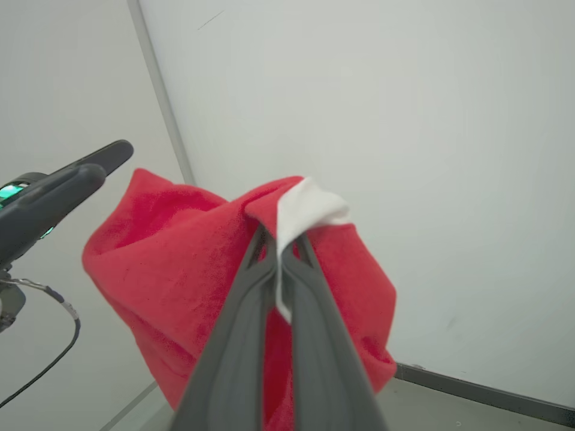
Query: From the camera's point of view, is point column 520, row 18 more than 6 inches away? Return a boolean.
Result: True
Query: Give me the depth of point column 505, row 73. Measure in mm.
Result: 393 millimeters.
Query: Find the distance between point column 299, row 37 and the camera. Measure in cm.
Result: 51.4 centimeters.
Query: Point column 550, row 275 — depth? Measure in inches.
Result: 17.8 inches.
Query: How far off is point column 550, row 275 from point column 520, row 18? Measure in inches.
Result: 13.9 inches.
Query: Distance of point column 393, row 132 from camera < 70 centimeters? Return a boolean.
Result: True
